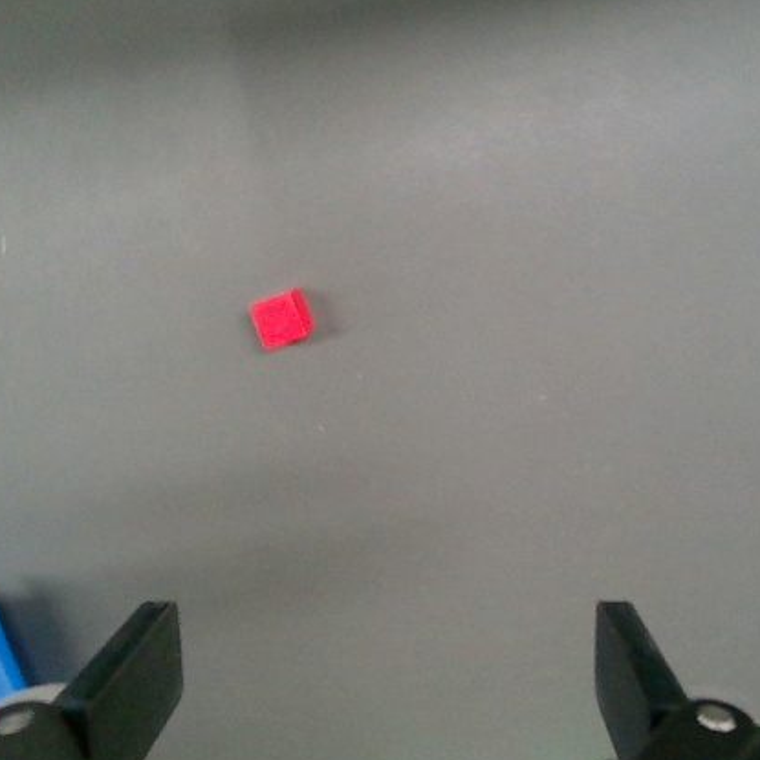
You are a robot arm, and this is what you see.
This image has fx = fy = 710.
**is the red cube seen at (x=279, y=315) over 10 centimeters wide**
No.

